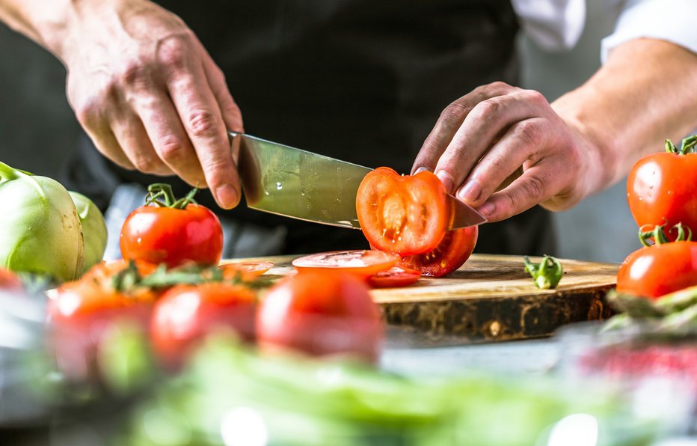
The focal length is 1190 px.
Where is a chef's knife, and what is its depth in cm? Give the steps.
Location: (308, 183)
Edge pixels: (234, 159), (483, 221)
Apparent span = sqrt((483 - 234)**2 + (221 - 159)**2) = 257 px
True span ~ 21.0 cm
Depth = focal length * true span / apparent span = 1190 * 21.0 / 257 = 97.2 cm
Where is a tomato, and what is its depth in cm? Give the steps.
Location: (321, 316)
Edge pixels: (258, 311), (381, 322)
Apparent span = sqrt((381 - 258)**2 + (322 - 311)**2) = 123 px
True span ~ 6.2 cm
Depth = focal length * true span / apparent span = 1190 * 6.2 / 123 = 60.0 cm
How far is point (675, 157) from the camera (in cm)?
88.6
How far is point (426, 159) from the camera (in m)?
0.92
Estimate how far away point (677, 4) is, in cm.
114.9
